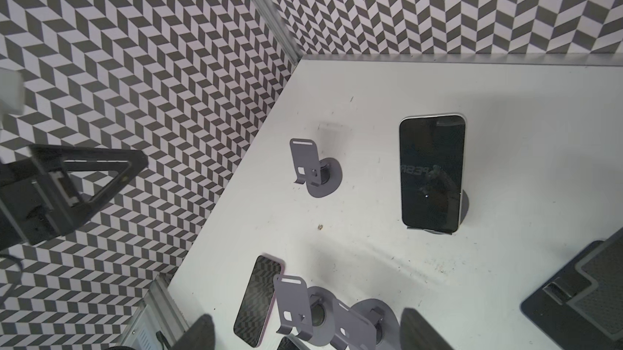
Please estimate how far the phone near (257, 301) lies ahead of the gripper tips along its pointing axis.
Still 0.263 meters.

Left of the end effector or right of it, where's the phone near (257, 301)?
The answer is left.

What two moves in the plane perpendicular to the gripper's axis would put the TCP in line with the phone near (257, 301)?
Go 0.062 meters left and 0.304 meters down.

